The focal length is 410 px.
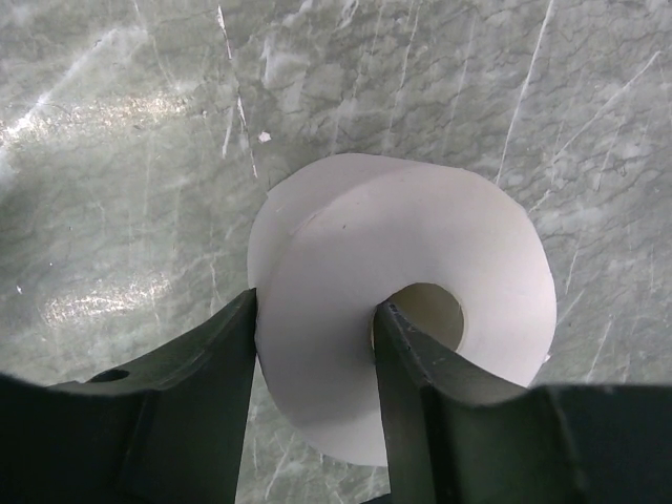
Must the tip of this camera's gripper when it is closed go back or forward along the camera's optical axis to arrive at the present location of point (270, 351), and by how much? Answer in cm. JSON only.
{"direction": "back", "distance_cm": 2.0}

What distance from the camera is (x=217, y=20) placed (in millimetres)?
190

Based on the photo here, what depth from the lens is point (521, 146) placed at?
244 mm

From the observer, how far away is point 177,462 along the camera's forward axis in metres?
0.073

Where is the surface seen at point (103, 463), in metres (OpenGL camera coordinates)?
(-0.031, -0.028, -0.055)

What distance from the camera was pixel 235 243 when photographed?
0.220 meters

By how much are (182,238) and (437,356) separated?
162 mm

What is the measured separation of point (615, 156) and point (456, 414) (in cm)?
28.3

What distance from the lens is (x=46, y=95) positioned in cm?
18.2

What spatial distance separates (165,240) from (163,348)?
12.9 centimetres

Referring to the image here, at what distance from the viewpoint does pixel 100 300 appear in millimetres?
211

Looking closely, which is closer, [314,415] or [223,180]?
[314,415]

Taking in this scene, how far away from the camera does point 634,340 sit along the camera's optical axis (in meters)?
0.310

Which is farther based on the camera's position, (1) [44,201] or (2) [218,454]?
(1) [44,201]

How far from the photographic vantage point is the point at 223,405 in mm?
100

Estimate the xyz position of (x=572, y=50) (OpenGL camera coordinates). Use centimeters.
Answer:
(13.8, 11.8, -23.6)

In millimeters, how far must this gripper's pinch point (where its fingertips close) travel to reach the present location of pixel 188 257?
99

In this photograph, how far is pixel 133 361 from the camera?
87mm

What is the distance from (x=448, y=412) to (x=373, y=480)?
27.2 cm

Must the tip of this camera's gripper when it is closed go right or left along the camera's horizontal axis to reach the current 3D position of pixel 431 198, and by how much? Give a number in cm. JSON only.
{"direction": "right", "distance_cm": 3.6}

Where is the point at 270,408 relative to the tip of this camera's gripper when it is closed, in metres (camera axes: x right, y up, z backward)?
(-0.034, -0.077, -0.102)

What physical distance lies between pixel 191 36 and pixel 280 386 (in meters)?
0.163

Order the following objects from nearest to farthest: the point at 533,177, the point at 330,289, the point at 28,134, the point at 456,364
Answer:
1. the point at 456,364
2. the point at 330,289
3. the point at 28,134
4. the point at 533,177

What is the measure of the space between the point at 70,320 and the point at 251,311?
137 mm

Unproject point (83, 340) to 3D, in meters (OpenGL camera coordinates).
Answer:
(-0.132, -0.045, -0.214)

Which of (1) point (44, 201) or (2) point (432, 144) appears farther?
(2) point (432, 144)

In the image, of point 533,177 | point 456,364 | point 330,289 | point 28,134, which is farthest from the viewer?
point 533,177
